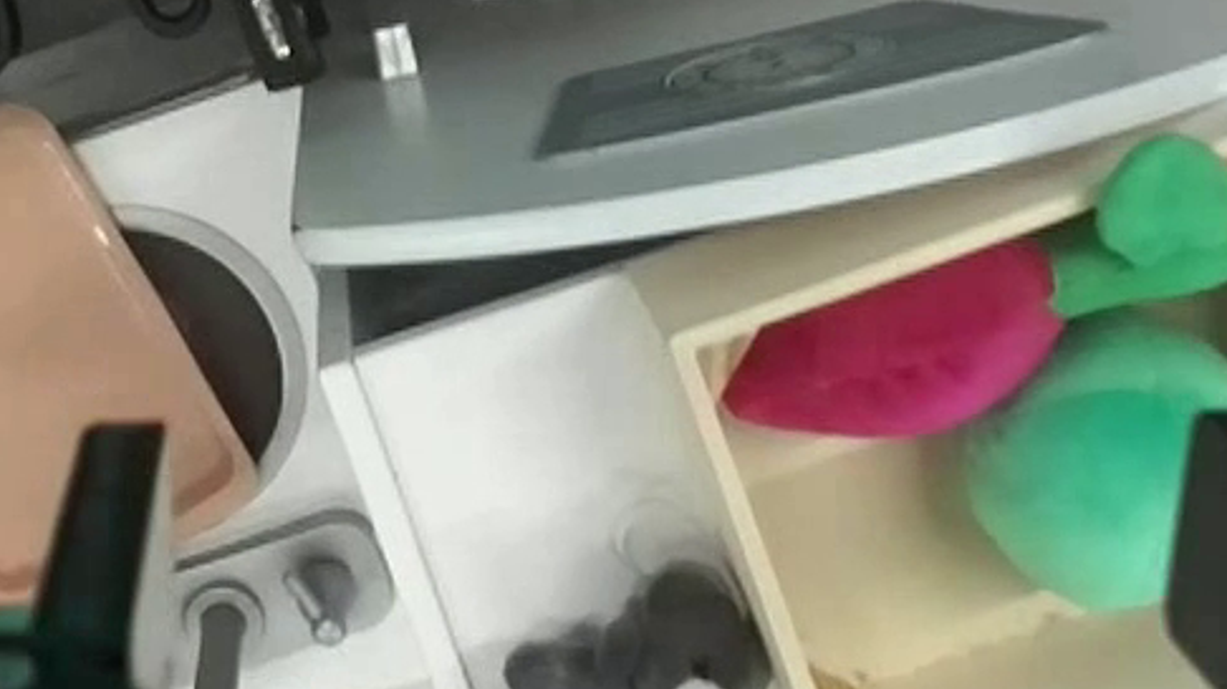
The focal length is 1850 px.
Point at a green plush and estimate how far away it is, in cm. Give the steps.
Location: (1086, 440)
Edges: (1032, 579), (1158, 326)
Apparent size = sqrt((1158 - 1032)^2 + (579 - 326)^2) = 283 px
True size: about 6.3 cm
Distance from the camera = focal length * true size / apparent size = 1850 * 6.3 / 283 = 41.2 cm
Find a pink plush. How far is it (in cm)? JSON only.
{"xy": [907, 359], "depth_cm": 39.3}
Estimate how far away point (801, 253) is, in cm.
40.5
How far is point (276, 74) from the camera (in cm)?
51.7
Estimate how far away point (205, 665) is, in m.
0.817
